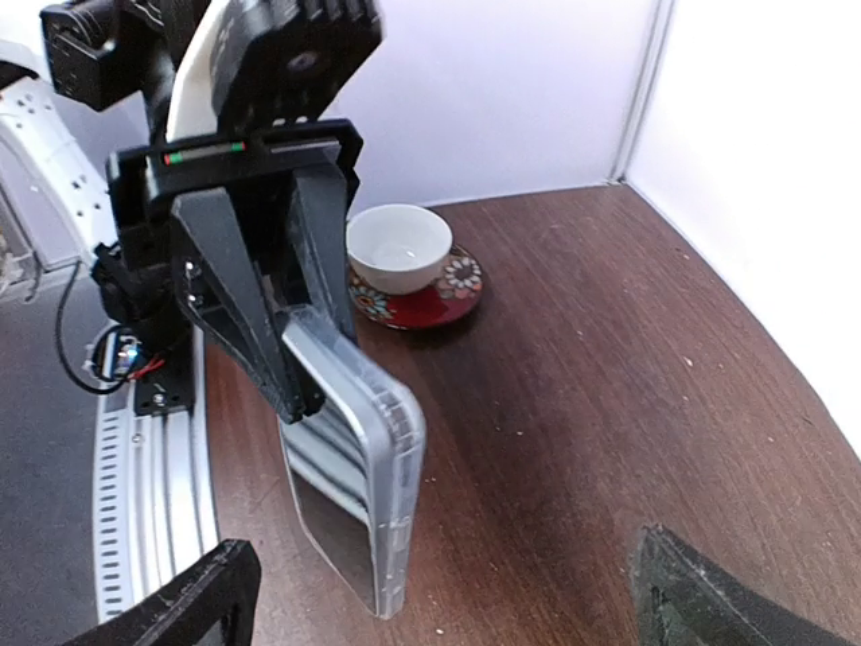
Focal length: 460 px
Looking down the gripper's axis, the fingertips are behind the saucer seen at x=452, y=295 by 43 centimeters.
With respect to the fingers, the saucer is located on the right.
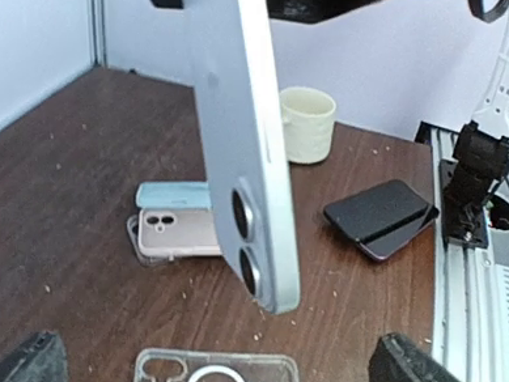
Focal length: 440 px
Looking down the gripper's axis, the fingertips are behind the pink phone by 35 centimeters.
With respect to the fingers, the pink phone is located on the left.
